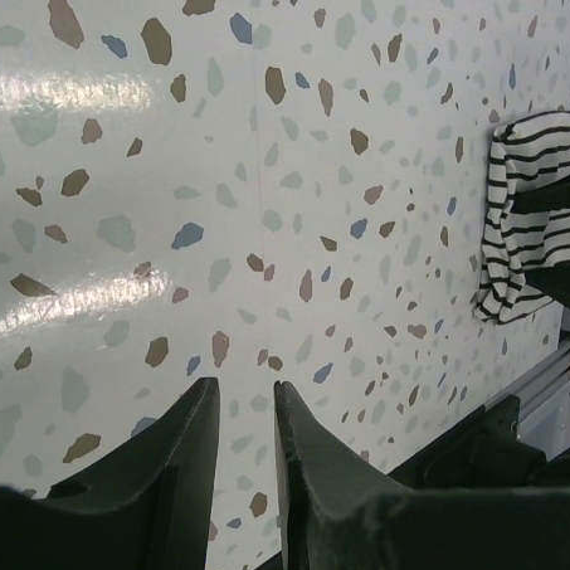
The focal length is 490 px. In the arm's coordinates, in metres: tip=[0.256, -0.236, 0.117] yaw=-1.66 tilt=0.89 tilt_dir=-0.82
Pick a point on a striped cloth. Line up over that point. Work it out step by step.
Striped cloth: pixel (536, 150)
Spot straight below the gripper: (104, 318)
Error right in the image ~ 0.405 m
Error up in the image ~ 0.100 m
Image right, in the arm's axes = (cos(yaw), sin(yaw)) = (cos(-1.66), sin(-1.66)) = (-0.089, -0.996)
Image up, in the arm's axes = (-sin(yaw), cos(yaw)) = (0.996, -0.089)
Move = error right * image right + error up * image up = 0.405 * (-0.089, -0.996) + 0.100 * (0.996, -0.089) = (0.064, -0.412) m
Goal = tip + move = (0.256, -0.236) + (0.064, -0.412) = (0.320, -0.648) m
Length of the move = sqrt(0.064**2 + (-0.412)**2) = 0.417 m
Lined up already (within 0.02 m)? 0.417 >= 0.02, so no
